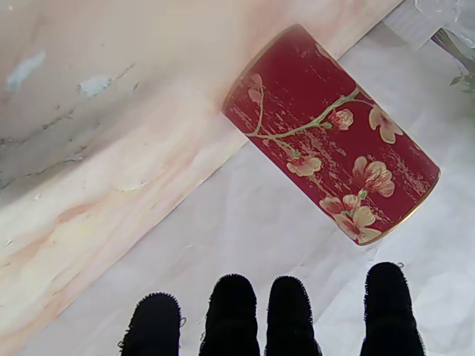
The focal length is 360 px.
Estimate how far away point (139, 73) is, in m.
0.17
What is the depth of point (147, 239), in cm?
45.4
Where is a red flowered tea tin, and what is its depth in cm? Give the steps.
Position in the image: (298, 105)
Opposite edges: (253, 60), (409, 216)
Size in the image = √((409 − 253)² + (216 − 60)²) = 221 px
Real size ≈ 17.2 cm
Depth = focal length × real size / size in the image = 360 × 17.2 / 221 = 28.0 cm
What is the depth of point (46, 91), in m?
0.13
